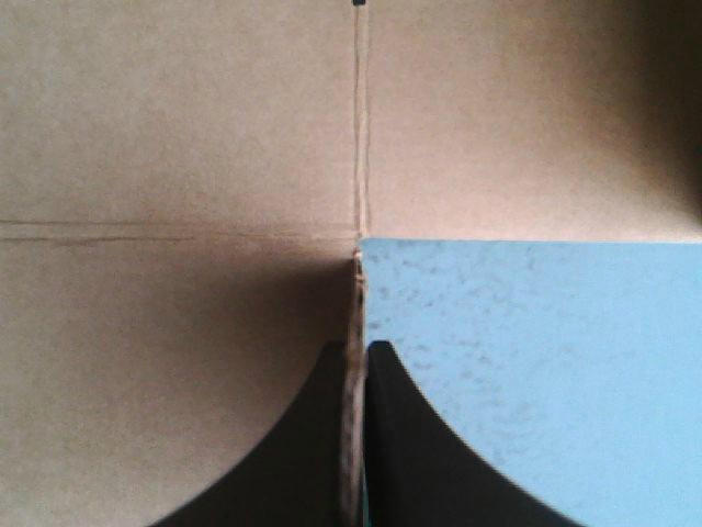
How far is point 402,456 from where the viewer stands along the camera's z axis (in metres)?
0.08

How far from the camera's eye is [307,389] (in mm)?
96

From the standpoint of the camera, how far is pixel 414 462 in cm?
7.4

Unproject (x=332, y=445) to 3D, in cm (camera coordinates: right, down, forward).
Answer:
(-0.2, 3.0, 8.0)

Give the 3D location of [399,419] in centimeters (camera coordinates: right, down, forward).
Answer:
(0.8, 2.9, 8.6)

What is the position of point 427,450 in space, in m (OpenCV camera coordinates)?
(0.011, 0.030, 0.077)

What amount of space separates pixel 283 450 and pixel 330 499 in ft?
0.05

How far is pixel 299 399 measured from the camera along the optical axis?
0.09 m

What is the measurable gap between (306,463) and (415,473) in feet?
0.05

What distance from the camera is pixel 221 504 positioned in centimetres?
6.3

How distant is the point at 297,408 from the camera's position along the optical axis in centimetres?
8.9

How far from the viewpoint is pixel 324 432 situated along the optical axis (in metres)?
0.08

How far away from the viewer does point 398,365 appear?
4.15 inches

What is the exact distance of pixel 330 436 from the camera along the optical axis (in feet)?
0.27
